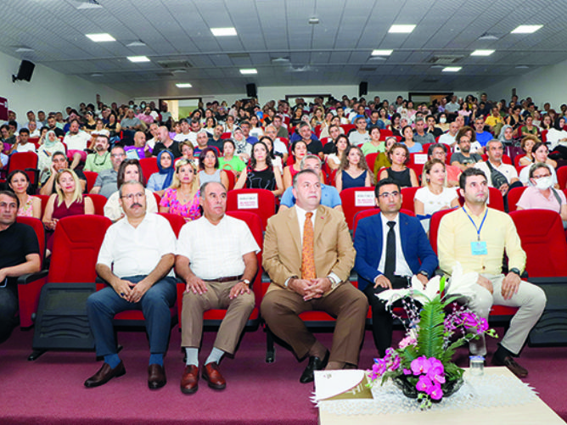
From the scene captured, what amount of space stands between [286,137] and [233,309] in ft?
18.3

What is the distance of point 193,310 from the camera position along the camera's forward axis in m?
2.26

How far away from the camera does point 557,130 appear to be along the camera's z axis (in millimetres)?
7936

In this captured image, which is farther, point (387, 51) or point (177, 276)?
point (387, 51)

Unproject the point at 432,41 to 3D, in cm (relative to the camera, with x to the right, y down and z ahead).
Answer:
(340, -389, 966)

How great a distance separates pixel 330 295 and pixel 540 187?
2.01 m

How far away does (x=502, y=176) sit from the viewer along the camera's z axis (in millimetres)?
4192

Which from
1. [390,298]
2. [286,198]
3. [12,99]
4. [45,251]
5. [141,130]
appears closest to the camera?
[390,298]

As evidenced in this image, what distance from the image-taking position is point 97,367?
241cm

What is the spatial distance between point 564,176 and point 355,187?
2.42 metres

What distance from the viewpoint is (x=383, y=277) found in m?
2.39

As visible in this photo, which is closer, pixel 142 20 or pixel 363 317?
pixel 363 317

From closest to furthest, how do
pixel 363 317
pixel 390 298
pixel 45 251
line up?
1. pixel 390 298
2. pixel 363 317
3. pixel 45 251

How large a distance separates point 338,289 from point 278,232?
485 millimetres

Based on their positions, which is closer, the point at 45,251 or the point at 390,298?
the point at 390,298

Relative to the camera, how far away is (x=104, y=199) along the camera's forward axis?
11.7 feet

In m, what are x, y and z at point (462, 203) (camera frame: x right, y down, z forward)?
(1.43, -0.07, 3.39)

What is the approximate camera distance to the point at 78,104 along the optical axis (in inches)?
522

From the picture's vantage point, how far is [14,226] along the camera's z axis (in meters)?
2.71

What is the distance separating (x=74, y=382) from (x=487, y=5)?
27.4ft

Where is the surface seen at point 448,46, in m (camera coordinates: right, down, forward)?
(3.90, -3.93, 10.01)

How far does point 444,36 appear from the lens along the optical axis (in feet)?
30.5

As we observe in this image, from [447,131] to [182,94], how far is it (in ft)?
36.5
